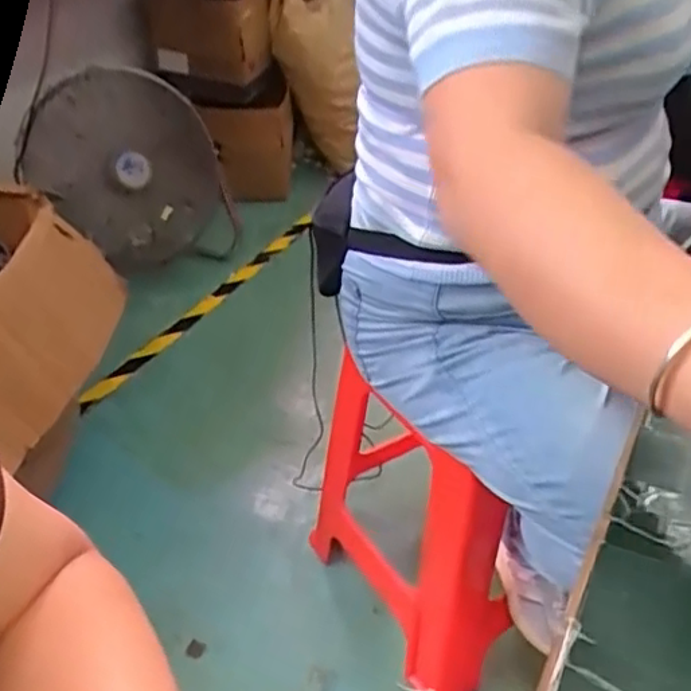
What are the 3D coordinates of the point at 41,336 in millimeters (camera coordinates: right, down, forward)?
(-502, -14, 1242)

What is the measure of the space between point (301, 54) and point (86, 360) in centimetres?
112.1

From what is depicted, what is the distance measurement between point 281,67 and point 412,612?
1502 mm

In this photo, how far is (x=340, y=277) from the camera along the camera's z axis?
80.6cm

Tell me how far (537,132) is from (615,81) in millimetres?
226

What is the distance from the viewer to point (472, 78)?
16.45 inches

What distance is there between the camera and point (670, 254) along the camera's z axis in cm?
34.7

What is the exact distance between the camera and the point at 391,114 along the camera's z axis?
64.8 centimetres

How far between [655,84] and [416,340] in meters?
0.302

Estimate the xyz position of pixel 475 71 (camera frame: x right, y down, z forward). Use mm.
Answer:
(72, -151, 416)

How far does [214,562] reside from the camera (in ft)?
4.307

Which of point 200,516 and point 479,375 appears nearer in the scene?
point 479,375

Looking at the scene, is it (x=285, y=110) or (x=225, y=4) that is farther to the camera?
(x=285, y=110)

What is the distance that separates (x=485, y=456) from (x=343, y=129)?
1.420m

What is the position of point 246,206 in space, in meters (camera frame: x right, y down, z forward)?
(-0.241, -0.340, 1.842)

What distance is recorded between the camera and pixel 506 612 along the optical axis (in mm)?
1024

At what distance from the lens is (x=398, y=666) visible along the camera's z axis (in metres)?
1.154

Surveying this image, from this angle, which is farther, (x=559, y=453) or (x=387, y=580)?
(x=387, y=580)

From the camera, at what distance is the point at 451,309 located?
0.708 metres

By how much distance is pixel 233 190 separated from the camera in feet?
5.970

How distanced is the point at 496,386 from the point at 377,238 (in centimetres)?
18.1

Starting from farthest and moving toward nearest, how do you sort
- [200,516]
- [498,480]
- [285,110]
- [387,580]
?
1. [285,110]
2. [200,516]
3. [387,580]
4. [498,480]

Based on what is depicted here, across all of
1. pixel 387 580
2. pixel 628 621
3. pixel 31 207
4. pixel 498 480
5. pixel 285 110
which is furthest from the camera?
pixel 285 110
